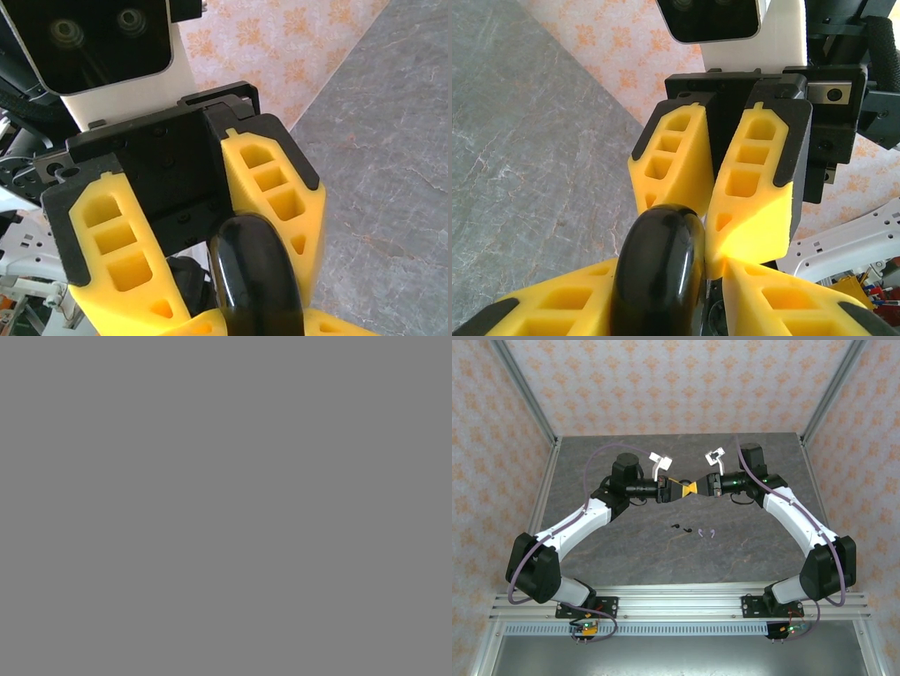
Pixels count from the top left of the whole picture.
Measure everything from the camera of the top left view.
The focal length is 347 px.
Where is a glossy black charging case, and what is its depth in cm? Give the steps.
Location: (256, 306)
Edges: (219, 306), (298, 288)
Apparent size = √((298 − 219)² + (306 − 288)²) = 81 px
Actual size ≈ 2.0 cm
Distance from the camera = focal length × actual size ÷ apparent size = 347 × 2.0 ÷ 81 = 8.6 cm
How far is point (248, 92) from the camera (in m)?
0.16
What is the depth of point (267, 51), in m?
0.69
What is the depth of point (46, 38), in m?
0.10
